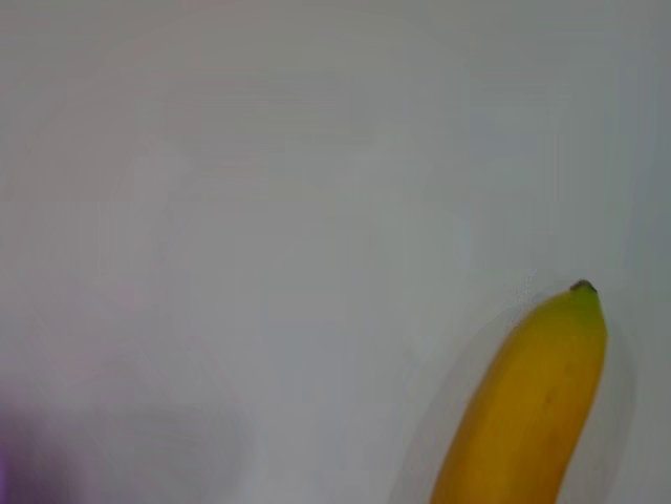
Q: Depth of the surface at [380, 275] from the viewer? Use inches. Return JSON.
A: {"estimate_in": 11.3}
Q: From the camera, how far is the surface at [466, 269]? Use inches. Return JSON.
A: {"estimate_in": 11.3}
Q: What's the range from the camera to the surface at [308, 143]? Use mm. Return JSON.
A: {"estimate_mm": 327}
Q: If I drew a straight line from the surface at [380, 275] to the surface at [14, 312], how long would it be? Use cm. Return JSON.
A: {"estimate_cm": 16.2}
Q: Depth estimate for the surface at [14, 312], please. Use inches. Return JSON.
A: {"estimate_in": 11.1}
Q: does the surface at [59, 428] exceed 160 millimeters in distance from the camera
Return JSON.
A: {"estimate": true}
